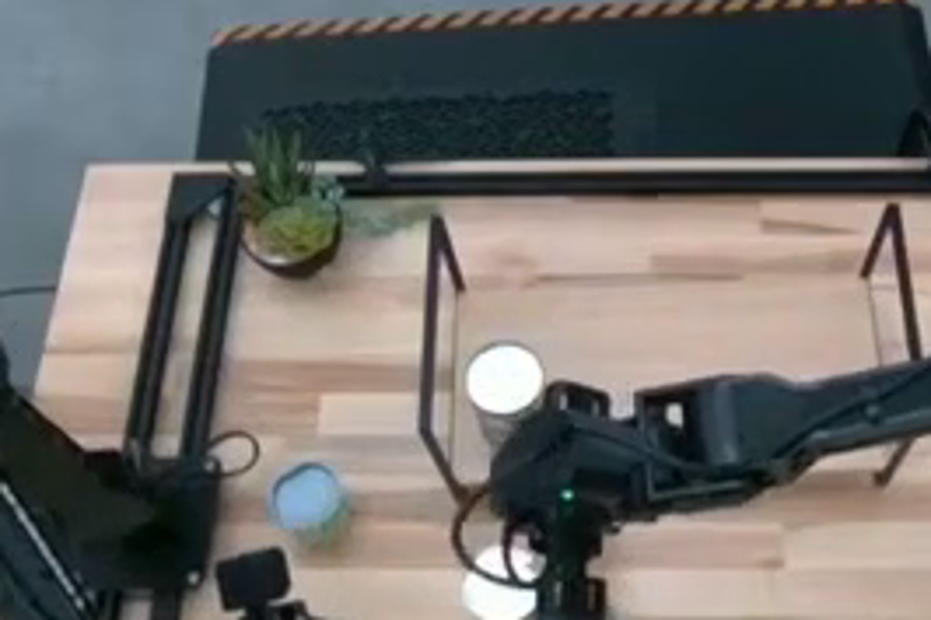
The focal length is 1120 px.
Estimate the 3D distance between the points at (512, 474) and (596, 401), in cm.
11.7
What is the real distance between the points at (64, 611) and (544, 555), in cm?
32.0
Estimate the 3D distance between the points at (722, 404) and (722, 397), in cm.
0.5
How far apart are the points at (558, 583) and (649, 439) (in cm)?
14.3
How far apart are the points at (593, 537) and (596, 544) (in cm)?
0.6
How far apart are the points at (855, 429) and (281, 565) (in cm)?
43.5
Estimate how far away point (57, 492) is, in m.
0.85
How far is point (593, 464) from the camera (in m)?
0.70
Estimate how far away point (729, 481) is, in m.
0.70
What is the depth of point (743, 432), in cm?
69.7
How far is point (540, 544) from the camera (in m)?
0.83
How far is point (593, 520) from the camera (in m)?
0.80
